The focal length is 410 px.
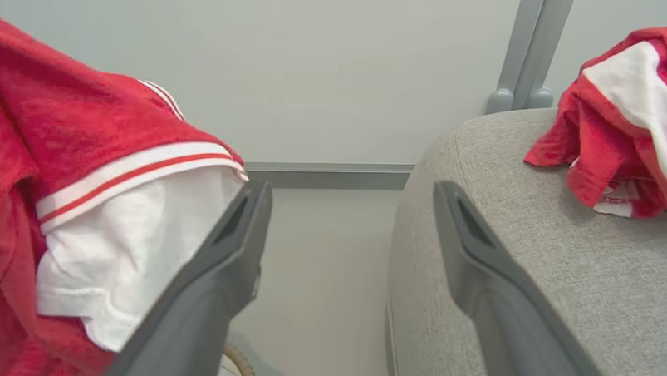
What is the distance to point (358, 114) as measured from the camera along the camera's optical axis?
2.251ft

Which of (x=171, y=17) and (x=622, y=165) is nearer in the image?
(x=622, y=165)

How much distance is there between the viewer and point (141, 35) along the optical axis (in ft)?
1.962

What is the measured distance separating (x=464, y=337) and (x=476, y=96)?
49.2 cm

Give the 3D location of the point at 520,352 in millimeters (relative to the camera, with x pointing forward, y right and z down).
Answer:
(65, 29, 26)

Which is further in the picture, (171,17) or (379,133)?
(379,133)

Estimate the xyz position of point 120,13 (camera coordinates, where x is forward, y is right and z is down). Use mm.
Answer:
(576, -313, -255)

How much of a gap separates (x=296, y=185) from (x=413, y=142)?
0.247 metres

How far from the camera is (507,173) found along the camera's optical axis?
321 mm

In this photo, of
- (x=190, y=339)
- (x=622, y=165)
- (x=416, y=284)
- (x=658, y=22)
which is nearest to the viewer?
(x=190, y=339)

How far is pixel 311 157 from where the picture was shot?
747 millimetres

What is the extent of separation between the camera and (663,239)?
9.69 inches

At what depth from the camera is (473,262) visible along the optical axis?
82 millimetres

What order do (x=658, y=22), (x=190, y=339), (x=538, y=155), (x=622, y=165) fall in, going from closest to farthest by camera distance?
1. (x=190, y=339)
2. (x=622, y=165)
3. (x=538, y=155)
4. (x=658, y=22)

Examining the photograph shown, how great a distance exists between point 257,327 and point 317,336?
8.7cm

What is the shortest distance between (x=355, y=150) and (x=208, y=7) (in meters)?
0.336

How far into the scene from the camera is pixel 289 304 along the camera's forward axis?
0.620 meters

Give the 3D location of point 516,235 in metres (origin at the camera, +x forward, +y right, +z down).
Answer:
(0.277, 0.124, 0.032)

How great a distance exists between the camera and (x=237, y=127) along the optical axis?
70.6 centimetres

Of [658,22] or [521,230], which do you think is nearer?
[521,230]

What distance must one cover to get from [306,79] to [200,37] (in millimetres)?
173

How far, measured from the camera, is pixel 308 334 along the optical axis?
583mm

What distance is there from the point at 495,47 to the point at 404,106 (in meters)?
0.167
